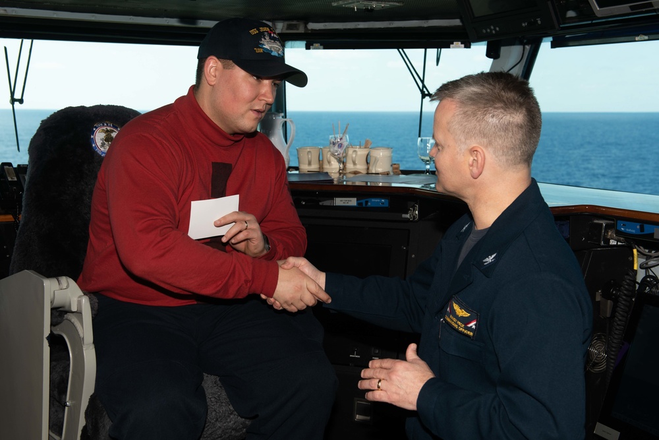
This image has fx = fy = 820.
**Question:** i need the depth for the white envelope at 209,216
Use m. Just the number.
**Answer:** 2.06

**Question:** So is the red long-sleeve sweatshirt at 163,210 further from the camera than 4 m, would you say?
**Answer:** No

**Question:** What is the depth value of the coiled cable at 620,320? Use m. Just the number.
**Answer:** 2.39

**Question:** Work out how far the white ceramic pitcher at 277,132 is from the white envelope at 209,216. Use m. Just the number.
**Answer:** 1.06

